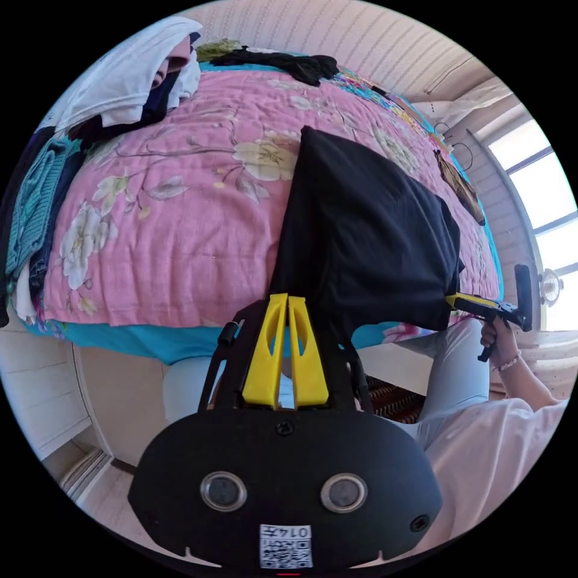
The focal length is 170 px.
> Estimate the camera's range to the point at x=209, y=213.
16.7 centimetres
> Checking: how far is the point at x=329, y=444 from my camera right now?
4.0 centimetres
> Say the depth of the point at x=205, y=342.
19.1 centimetres
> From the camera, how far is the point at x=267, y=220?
18.4 centimetres
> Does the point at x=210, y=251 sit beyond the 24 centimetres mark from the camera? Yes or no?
no
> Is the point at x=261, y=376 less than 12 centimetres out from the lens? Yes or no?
yes
